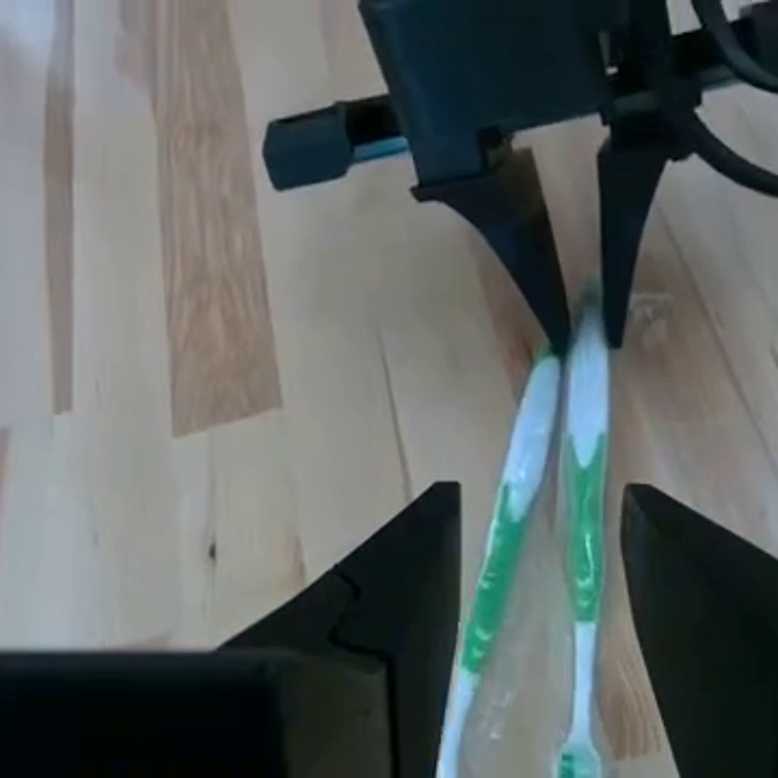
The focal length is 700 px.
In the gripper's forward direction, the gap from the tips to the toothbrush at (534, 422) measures 5.1 inches.
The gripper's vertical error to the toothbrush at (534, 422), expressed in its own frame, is 1.6 inches down.
